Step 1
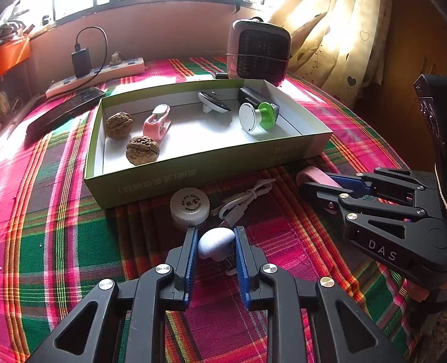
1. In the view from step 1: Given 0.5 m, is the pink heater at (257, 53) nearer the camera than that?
yes
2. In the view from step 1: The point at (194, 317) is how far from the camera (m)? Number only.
0.092
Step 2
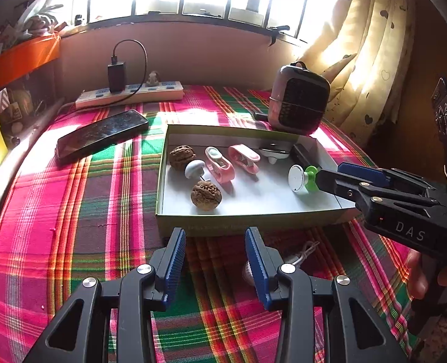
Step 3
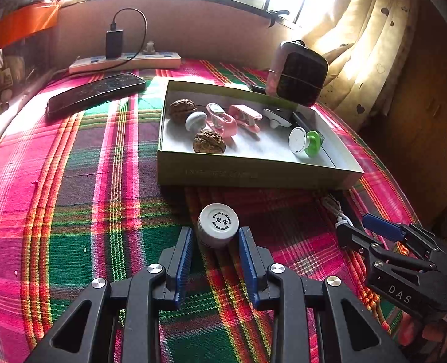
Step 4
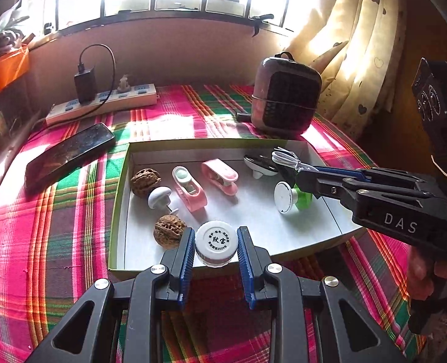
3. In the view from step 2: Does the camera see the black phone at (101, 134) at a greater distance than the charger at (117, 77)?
no
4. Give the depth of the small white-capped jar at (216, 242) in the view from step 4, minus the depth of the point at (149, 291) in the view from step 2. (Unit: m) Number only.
0.045
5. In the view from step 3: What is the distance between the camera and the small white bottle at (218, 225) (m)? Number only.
0.119
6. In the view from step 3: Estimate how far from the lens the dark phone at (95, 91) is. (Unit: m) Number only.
0.207
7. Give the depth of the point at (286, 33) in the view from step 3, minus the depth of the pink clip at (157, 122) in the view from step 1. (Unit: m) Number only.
0.322
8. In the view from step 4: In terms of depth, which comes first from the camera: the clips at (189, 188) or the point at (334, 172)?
point at (334, 172)
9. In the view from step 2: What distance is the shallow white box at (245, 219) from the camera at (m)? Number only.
0.157
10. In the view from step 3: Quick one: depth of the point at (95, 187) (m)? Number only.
0.130
